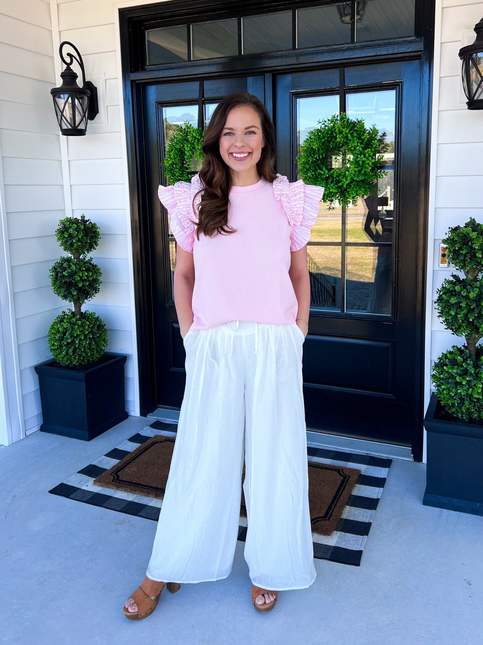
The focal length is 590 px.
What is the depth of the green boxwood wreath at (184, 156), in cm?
332.4
